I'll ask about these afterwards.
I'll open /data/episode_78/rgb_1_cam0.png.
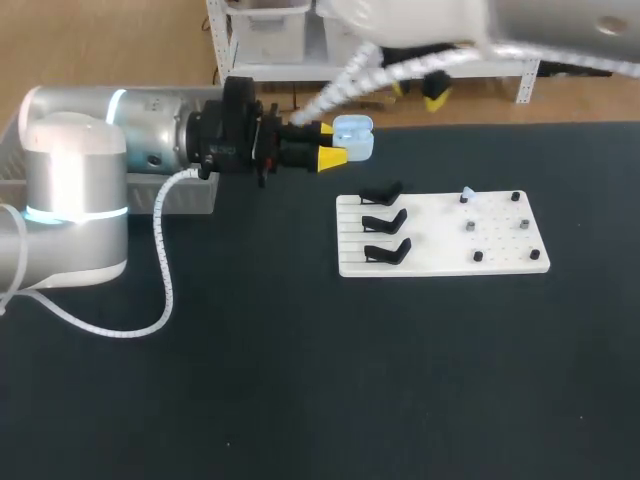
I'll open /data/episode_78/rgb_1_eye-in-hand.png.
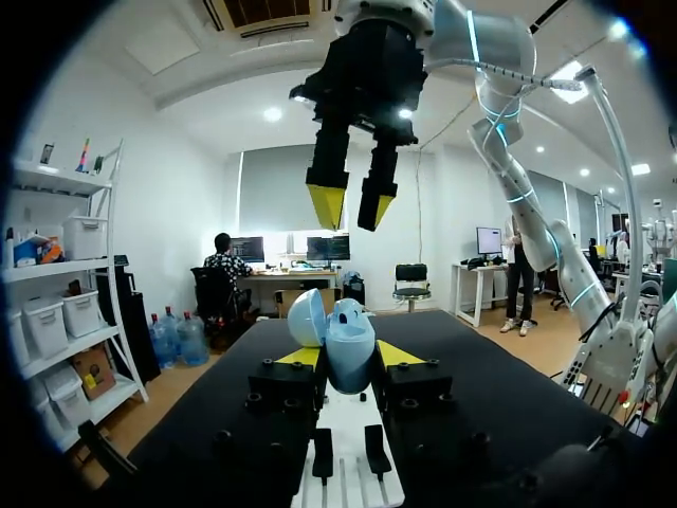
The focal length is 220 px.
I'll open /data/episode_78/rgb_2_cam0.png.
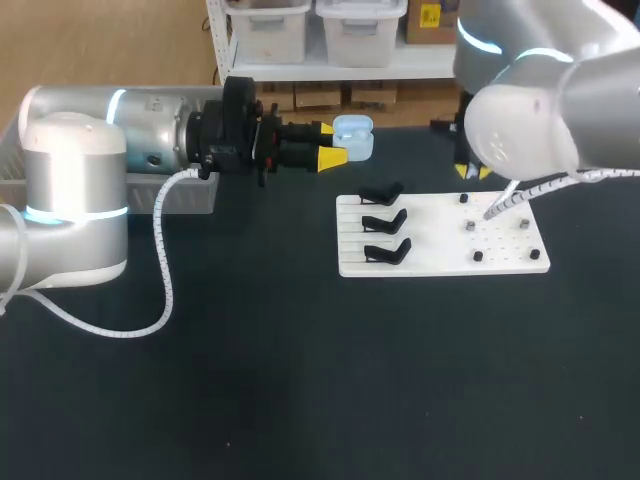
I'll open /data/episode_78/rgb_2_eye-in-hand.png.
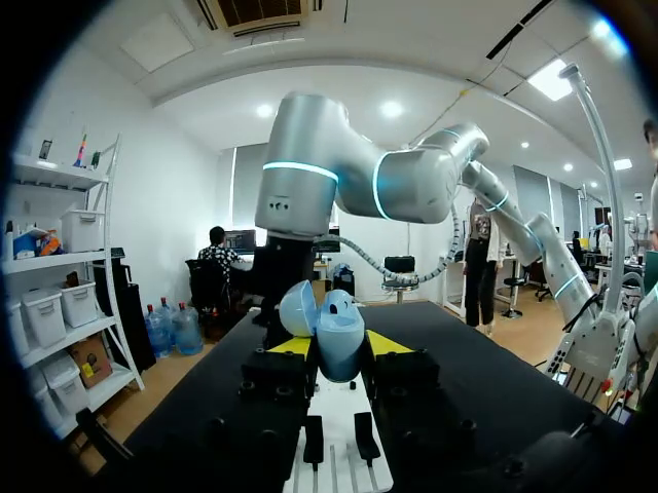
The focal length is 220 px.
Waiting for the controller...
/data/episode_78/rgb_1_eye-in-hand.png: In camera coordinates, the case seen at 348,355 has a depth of 0.1 m.
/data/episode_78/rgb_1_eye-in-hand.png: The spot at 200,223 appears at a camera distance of 2.4 m.
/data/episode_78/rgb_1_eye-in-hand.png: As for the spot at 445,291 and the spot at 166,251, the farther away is the spot at 445,291.
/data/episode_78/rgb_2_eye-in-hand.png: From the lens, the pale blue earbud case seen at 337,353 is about 0.1 m away.
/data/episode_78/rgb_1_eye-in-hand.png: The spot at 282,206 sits 2.9 m from the camera.
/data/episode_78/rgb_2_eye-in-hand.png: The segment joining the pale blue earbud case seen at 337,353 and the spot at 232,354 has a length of 0.4 m.
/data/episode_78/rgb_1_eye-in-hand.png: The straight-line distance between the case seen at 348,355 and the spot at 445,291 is 3.1 m.
